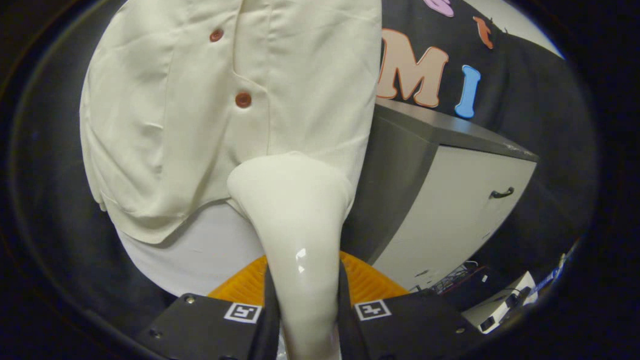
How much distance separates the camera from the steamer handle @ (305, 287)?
9.6 cm
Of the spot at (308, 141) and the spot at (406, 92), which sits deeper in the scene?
the spot at (406, 92)
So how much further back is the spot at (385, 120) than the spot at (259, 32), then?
7.6 cm
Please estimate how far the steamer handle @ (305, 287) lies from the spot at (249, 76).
18.9 cm
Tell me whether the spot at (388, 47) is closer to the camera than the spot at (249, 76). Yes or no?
no
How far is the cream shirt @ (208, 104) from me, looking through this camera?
13.9 cm
